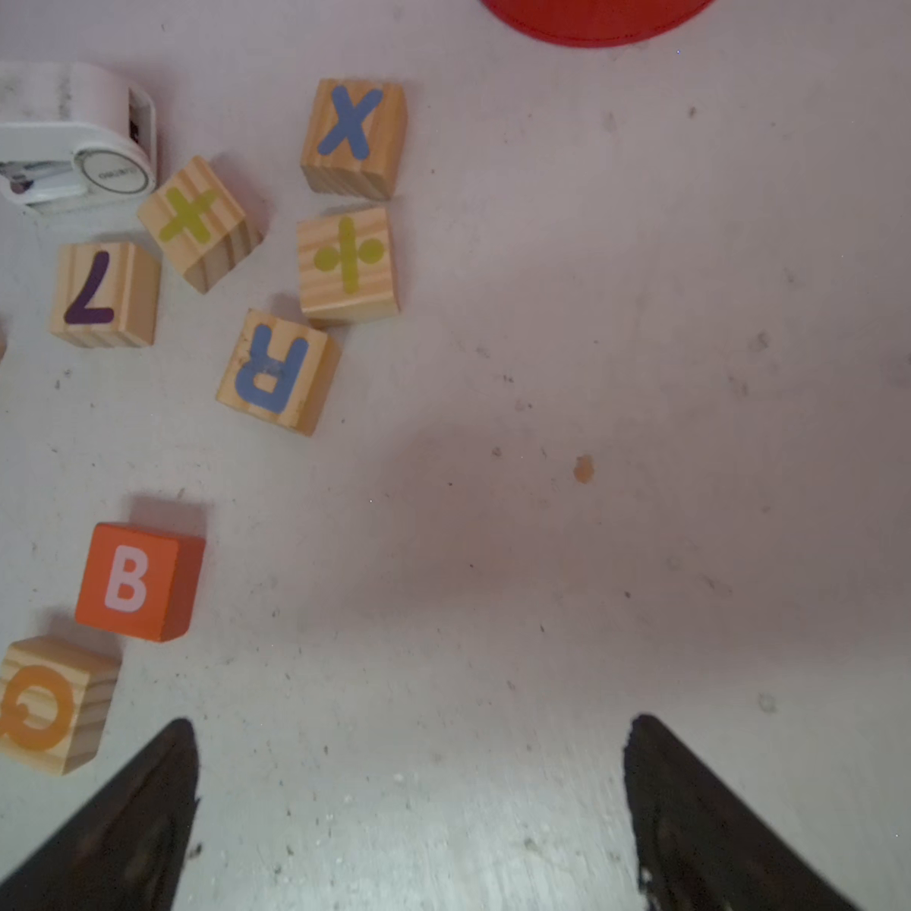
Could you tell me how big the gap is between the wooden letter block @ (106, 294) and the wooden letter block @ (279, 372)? About 3.6 centimeters.
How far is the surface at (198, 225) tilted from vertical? About 89 degrees.
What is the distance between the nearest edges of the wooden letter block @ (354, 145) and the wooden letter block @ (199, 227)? About 2.3 centimeters.
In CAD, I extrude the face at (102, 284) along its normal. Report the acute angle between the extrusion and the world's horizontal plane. About 89 degrees.
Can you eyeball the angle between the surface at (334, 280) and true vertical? About 87 degrees.
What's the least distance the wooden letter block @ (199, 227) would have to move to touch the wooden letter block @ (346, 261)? About 1.9 centimeters.
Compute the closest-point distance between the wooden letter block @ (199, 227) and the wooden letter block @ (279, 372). About 2.4 centimeters.
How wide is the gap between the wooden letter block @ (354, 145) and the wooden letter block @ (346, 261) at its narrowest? About 1.0 centimeters.
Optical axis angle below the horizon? About 81 degrees.
